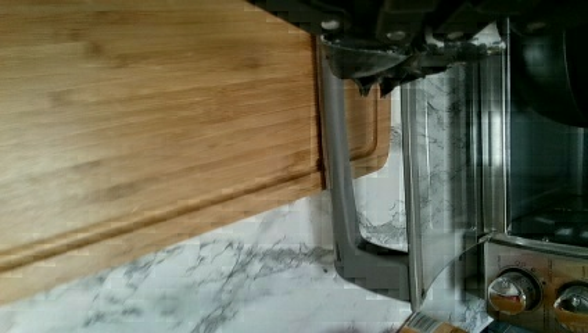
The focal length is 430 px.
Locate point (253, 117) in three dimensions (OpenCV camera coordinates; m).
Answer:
(-0.030, -0.028, 0.272)

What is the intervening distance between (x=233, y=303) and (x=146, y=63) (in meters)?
0.16

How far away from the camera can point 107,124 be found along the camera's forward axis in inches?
8.74

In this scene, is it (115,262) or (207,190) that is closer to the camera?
(115,262)

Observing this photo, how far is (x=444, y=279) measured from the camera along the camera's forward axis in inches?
17.06

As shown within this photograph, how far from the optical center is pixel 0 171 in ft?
0.64

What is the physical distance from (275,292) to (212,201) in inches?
3.69

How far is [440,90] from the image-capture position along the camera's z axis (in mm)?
416

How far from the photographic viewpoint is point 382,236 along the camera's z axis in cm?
37.7

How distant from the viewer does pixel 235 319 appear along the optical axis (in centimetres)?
29.1

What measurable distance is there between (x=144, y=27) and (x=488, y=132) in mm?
319

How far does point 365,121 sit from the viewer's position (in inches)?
13.08

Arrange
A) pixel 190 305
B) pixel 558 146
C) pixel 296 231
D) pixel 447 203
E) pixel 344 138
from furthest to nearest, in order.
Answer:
pixel 558 146 > pixel 447 203 > pixel 296 231 > pixel 344 138 > pixel 190 305

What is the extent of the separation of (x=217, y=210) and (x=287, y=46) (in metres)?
0.12

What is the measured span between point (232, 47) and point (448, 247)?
0.986ft

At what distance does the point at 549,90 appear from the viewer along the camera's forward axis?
0.38 m

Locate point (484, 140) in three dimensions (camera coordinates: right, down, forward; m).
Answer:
(0.176, -0.020, 0.410)

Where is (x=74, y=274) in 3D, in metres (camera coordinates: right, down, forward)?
(-0.113, 0.056, 0.215)

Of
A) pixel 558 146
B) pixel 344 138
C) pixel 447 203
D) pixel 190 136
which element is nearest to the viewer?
pixel 190 136

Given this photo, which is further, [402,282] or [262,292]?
[262,292]

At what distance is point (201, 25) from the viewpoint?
0.818 ft

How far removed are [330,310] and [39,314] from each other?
205mm

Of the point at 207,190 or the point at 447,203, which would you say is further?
the point at 447,203
